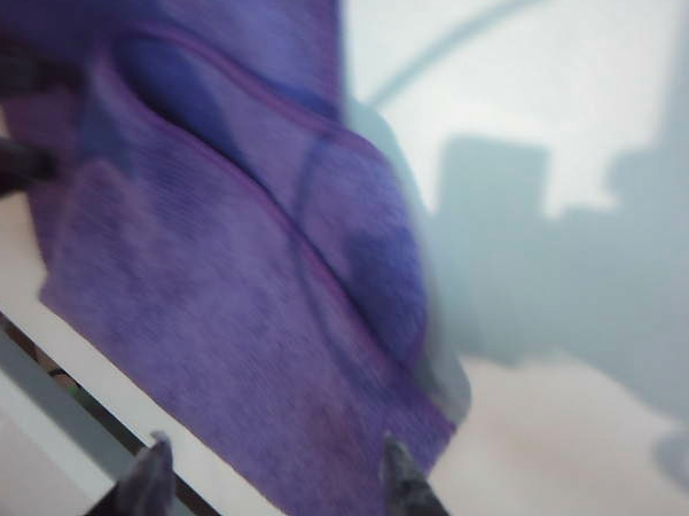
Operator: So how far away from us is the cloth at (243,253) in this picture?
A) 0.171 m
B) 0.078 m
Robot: A
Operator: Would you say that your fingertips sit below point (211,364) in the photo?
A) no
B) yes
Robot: B
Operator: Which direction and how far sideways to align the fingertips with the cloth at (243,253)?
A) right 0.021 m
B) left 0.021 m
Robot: B
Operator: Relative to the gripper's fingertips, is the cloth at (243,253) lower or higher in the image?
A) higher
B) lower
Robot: A
